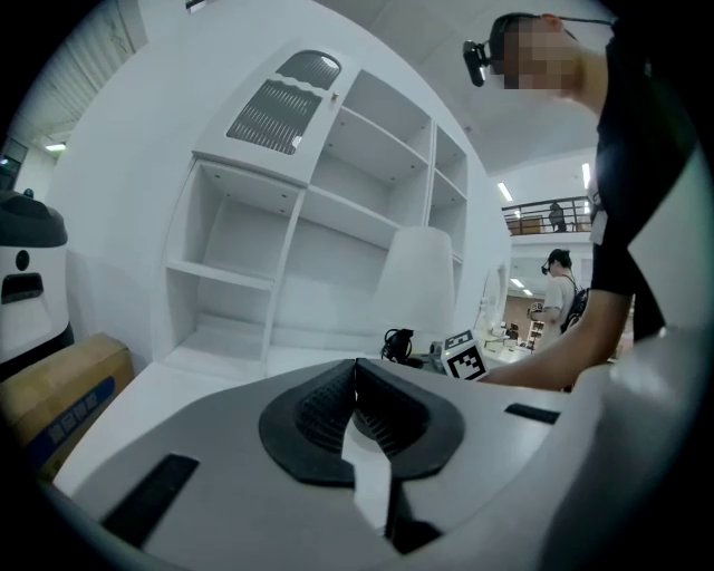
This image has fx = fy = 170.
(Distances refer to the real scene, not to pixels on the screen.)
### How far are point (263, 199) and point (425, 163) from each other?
59.2 cm

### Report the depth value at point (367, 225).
54.5 cm

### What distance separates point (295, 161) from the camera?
33.8 cm

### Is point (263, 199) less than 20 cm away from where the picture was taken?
no

